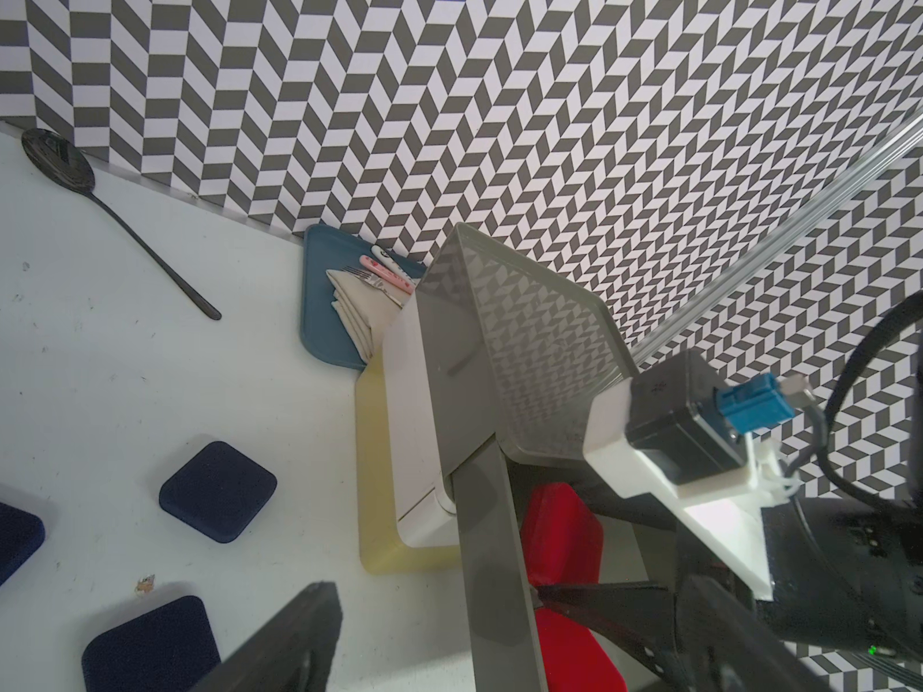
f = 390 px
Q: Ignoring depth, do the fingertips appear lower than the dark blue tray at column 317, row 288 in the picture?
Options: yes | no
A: yes
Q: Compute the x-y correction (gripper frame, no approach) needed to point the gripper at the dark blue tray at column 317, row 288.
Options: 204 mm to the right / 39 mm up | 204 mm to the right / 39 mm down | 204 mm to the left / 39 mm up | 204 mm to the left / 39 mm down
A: 204 mm to the left / 39 mm down
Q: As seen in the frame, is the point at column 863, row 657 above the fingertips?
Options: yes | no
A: no
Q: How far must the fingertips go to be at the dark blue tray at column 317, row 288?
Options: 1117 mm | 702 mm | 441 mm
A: 441 mm
